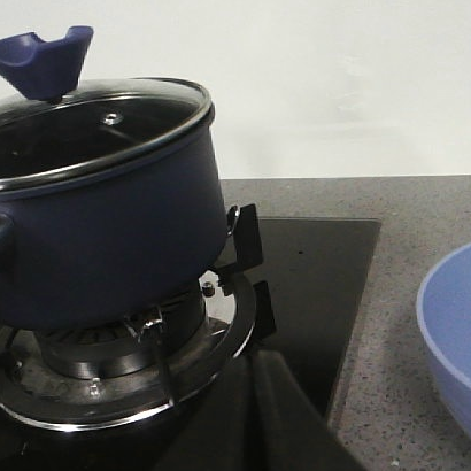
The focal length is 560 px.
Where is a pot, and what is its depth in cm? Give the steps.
Position in the image: (75, 203)
Opposite edges: (56, 41), (56, 327)
Apparent span = 327 - 41 = 286 px
True span ~ 14.1 cm
Depth = focal length * true span / apparent span = 560 * 14.1 / 286 = 27.6 cm
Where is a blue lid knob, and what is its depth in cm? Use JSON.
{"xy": [41, 68], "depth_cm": 28.1}
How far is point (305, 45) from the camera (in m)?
0.54
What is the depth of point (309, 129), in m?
0.57
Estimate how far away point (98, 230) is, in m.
0.27
